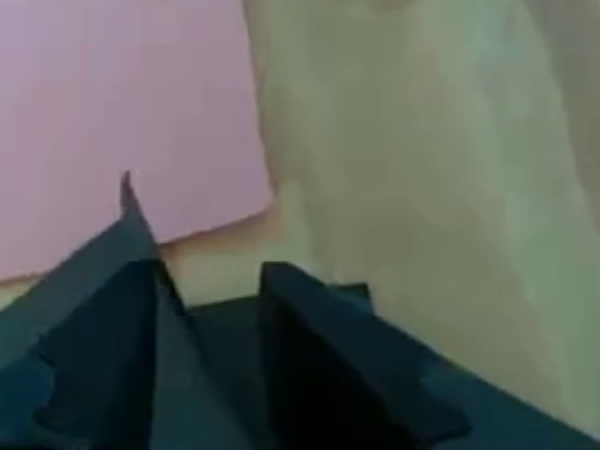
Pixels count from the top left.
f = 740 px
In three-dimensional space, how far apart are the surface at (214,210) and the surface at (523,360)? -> 8.6 centimeters
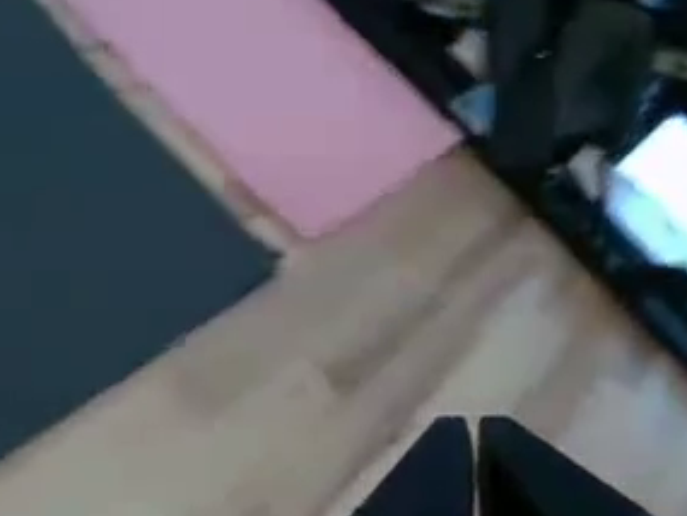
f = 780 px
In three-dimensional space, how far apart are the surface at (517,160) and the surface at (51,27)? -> 39.4 centimeters
